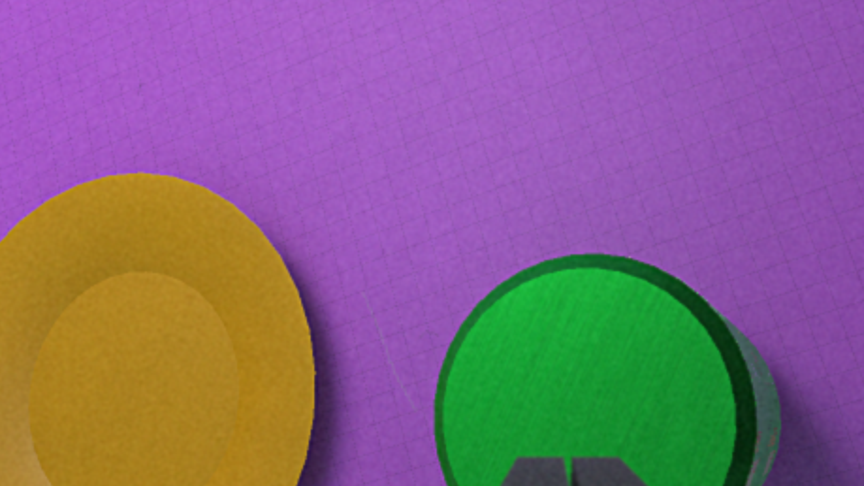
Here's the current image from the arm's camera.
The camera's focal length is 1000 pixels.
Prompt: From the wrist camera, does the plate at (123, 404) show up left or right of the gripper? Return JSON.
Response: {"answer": "left"}

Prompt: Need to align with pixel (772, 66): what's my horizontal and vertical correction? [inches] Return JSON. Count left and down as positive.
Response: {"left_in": -3.4, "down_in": -1.5}

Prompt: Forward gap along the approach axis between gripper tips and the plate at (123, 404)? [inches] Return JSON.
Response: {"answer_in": 10.3}

